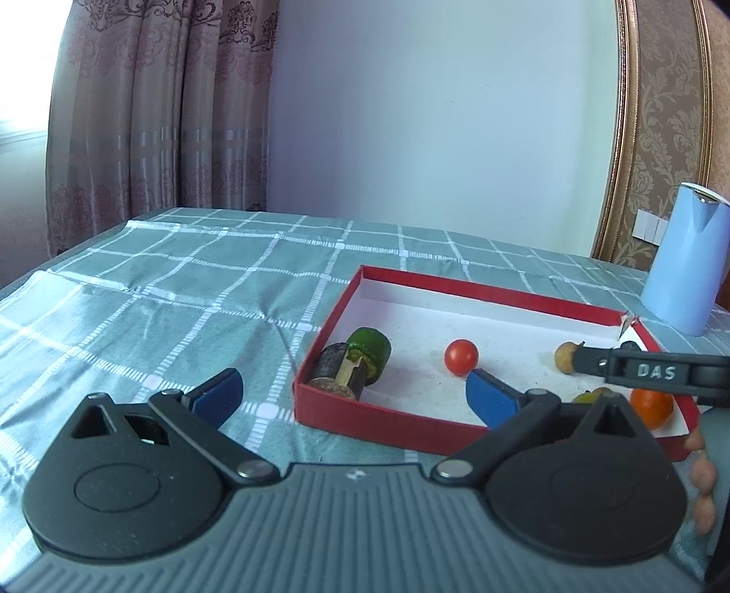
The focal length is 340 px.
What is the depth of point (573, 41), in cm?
70.6
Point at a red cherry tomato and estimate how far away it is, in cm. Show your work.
Pixel: (462, 355)
Edge pixels: (448, 369), (474, 344)
Size in the image = √((474 - 448)² + (369 - 344)²) = 36 px
Actual size ≈ 2.6 cm
Depth = focal length · actual size / size in the image = 340 · 2.6 / 36 = 24.6 cm
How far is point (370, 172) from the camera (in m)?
1.135
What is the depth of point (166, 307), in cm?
28.8
